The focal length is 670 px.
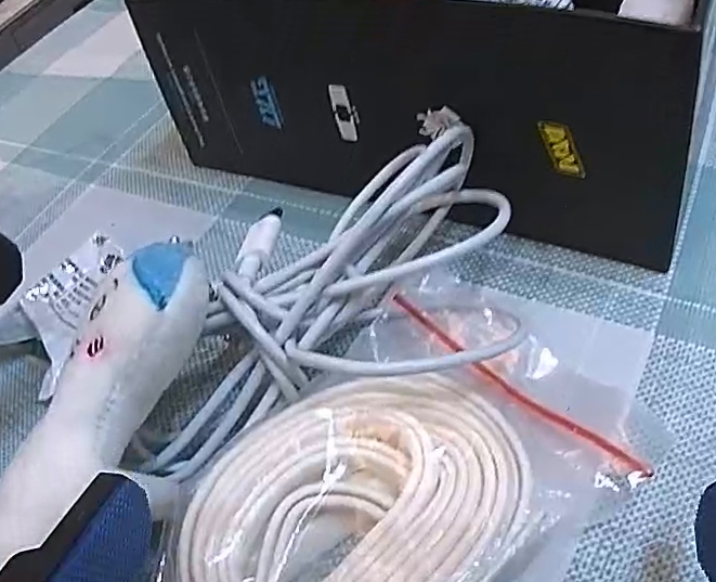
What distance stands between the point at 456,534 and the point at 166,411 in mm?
91

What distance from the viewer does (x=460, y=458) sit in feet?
0.424

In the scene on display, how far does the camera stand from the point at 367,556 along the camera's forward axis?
11.8cm

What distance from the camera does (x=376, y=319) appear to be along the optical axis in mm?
176

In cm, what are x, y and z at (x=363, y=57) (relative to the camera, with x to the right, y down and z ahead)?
(0.1, -6.1, 16.9)

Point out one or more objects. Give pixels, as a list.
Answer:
- white charging cable (328, 274)

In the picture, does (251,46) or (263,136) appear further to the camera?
(263,136)

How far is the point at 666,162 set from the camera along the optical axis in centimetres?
14.3

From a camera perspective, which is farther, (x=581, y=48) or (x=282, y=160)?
(x=282, y=160)

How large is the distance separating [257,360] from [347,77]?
8.1 centimetres

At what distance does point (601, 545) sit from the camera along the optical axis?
12.5 cm

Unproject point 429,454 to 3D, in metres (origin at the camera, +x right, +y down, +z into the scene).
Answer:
(0.014, 0.033, 0.129)

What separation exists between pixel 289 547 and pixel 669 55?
12.7cm

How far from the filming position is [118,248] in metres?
0.219

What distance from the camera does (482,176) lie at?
17.8 centimetres

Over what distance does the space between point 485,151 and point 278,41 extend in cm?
6.7

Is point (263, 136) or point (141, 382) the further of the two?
point (263, 136)

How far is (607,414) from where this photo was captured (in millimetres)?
145
